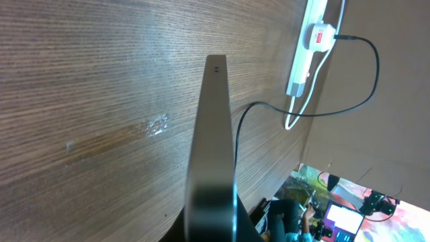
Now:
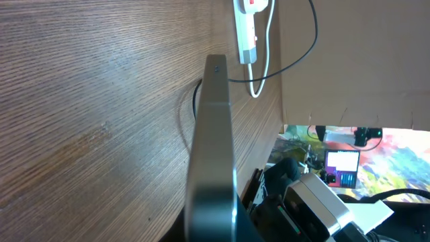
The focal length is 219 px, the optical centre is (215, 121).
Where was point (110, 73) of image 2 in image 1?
[185, 71]
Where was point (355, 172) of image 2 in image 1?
[354, 235]
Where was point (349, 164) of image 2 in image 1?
[349, 224]
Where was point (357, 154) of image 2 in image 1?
[362, 217]
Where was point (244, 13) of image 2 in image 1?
[307, 49]
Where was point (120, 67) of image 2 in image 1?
[195, 68]
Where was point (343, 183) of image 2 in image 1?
[338, 241]
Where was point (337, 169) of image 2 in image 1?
[336, 225]
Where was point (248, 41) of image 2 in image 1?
[301, 75]
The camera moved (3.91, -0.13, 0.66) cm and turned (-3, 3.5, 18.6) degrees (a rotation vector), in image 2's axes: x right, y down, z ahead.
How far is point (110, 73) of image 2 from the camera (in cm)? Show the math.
Same point in image 1: (185, 71)
Lens distortion: small
With the camera's turn undone = (185, 71) rotated by (3, -3.5, -18.6) degrees = (154, 73)
Parallax in x = 154 - 110 = 44 px
Pixels from centre = 154 - 215 = -61 px
Depth = (focal length * move right - pixels from centre * move ahead) / parallax = (219 * 3.91 - (-61) * 0.66) / 44 = (856.29 - (-40.26)) / 44 = 896.55 / 44 = 20.4 cm
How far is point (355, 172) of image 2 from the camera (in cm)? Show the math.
Same point in image 1: (354, 235)
Lens distortion: small
With the camera's turn undone = (354, 235) rotated by (3, -3.5, -18.6) degrees = (359, 172)
Parallax in x = 359 - 355 = 4 px, too small to triangulate
Estimated depth: about 221.9 cm
